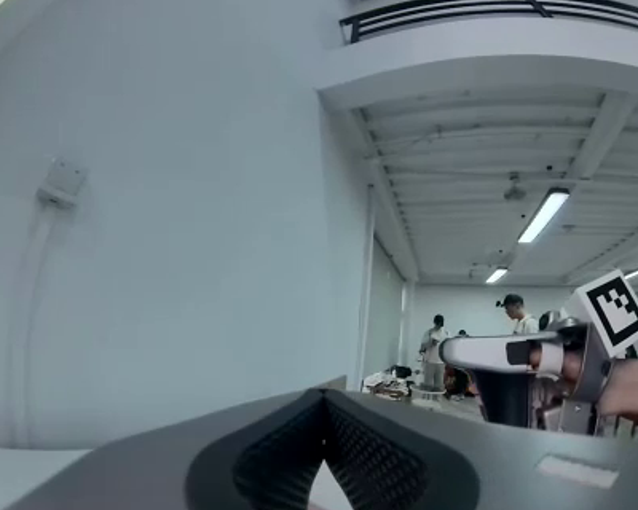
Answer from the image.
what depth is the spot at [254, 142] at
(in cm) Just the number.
88.1
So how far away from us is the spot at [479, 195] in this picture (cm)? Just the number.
246.4
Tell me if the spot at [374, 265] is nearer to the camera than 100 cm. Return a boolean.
False
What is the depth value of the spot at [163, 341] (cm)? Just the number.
53.2
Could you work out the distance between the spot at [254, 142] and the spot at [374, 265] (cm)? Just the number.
255.4
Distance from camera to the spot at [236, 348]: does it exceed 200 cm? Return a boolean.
False
